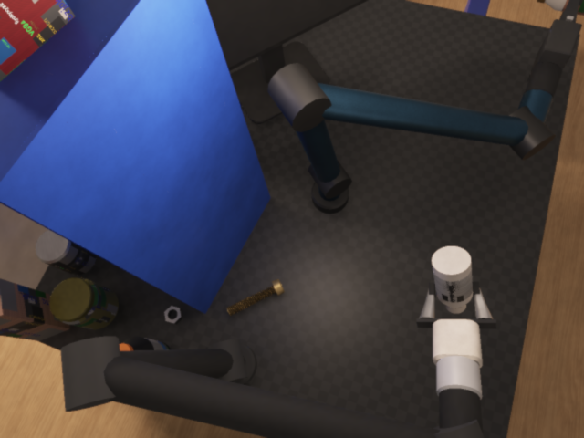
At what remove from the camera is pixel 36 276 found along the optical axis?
1.472 metres

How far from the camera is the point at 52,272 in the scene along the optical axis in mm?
975

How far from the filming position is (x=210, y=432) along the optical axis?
1702 millimetres

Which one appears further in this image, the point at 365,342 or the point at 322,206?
the point at 322,206

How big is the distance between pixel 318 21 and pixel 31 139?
30.73 inches

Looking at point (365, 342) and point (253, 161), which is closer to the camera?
point (253, 161)

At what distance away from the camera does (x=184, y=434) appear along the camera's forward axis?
1707mm

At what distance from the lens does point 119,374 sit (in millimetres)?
485

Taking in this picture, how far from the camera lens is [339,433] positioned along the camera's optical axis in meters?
0.471

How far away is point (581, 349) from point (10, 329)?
6.150 feet

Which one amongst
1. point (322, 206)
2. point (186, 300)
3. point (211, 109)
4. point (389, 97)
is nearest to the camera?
point (211, 109)

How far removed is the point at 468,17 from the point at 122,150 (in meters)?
1.010

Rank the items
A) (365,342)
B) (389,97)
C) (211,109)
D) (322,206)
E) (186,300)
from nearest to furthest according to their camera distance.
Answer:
(211,109)
(389,97)
(186,300)
(365,342)
(322,206)

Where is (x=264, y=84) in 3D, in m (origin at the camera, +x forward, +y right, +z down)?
(1.090, -0.069, -0.332)

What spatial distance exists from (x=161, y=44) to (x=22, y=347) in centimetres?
190.2

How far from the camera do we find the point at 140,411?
1750 millimetres

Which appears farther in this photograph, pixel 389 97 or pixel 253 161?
pixel 253 161

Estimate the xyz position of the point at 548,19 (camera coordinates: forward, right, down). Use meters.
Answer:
(2.239, 1.303, -1.012)

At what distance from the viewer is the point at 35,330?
2.816 ft

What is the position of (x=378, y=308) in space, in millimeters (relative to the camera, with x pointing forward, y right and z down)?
(887, 173, 181)

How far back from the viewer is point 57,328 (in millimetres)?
897

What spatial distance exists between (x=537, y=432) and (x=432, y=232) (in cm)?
117.2

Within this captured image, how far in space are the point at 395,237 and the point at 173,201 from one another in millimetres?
511
